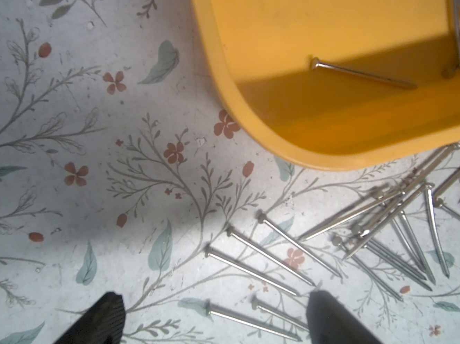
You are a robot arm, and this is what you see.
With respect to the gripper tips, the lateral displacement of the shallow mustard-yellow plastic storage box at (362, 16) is 4 inches to the right.
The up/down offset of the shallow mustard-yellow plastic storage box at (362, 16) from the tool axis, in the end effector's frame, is 4 inches up.
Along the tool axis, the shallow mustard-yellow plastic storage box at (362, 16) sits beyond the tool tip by 4 inches.
